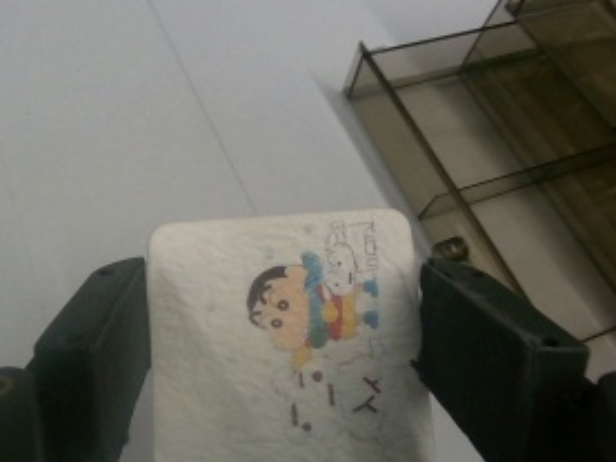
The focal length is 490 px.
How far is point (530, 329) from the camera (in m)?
0.07
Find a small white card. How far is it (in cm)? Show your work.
Pixel: (292, 396)
Opposite edges: (151, 358), (420, 345)
Apparent span = √((420 − 151)² + (358 − 345)²) = 269 px
Physical span ≈ 4.9 cm
Depth = focal length × physical span ÷ apparent span = 490 × 4.9 ÷ 269 = 8.9 cm
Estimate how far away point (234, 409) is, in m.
0.09
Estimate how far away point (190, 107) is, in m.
0.23
